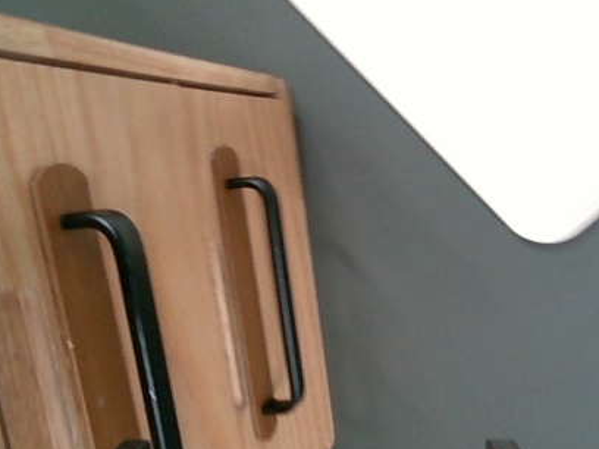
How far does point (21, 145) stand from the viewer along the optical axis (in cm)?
23.8

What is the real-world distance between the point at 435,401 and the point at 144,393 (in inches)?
12.25

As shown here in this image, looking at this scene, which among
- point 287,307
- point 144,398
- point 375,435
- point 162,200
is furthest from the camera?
point 375,435

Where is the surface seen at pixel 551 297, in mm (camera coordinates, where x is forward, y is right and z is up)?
(438, 203, -59)

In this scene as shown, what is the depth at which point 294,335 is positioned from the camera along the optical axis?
15.90 inches

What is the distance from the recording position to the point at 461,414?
48.3 cm

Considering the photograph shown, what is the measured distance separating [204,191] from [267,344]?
127mm

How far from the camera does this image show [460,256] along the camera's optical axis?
1.519ft

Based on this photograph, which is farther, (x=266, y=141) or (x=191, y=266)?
(x=266, y=141)

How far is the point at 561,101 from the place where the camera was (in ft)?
1.358

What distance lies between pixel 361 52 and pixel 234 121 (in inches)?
5.25

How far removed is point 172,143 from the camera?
337 millimetres

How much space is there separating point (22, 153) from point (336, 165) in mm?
295

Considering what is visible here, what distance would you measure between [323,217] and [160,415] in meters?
0.277

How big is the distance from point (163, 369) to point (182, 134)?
14.7cm

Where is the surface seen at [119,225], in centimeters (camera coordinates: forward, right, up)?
(25.1, -7.7, -0.1)

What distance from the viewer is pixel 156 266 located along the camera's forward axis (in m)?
0.307

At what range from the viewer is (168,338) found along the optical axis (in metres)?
0.310

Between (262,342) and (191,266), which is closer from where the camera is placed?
(191,266)

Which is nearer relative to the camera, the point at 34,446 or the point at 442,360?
the point at 34,446

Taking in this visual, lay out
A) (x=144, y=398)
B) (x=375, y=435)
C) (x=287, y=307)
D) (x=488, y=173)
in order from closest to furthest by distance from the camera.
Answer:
(x=144, y=398) < (x=287, y=307) < (x=488, y=173) < (x=375, y=435)

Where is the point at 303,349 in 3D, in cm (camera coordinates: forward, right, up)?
(48.0, 0.3, -10.8)

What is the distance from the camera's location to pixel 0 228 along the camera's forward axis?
0.735 ft
